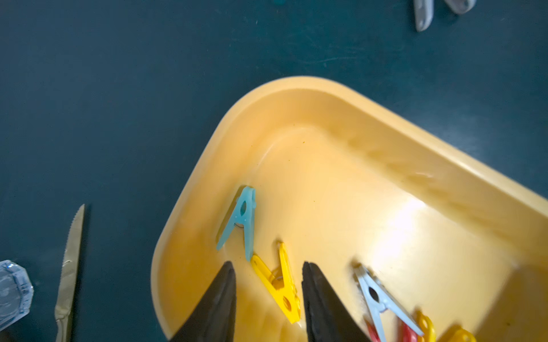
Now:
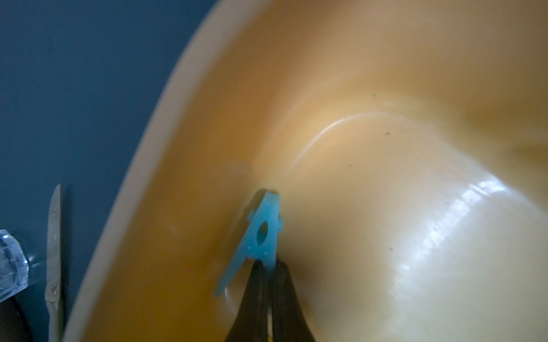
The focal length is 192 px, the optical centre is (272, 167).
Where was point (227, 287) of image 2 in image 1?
[226, 247]
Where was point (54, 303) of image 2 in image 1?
[63, 317]
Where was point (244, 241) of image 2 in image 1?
[235, 212]
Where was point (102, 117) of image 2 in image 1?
[130, 151]
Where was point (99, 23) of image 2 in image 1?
[131, 92]
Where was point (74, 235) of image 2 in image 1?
[94, 246]
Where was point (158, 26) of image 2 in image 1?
[175, 95]
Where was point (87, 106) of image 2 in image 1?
[117, 144]
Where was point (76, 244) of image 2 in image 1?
[95, 253]
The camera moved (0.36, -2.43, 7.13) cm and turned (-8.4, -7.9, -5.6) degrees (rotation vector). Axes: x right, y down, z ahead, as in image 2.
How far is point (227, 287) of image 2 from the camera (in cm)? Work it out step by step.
In image 1: (226, 247)
Lens distortion: small, but non-square pixels can throw off triangulation
Depth by eye ~ 10.3 cm
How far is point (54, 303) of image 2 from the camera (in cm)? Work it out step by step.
In image 1: (63, 317)
Lens distortion: small, but non-square pixels can throw off triangulation
Depth by eye ~ 18.1 cm
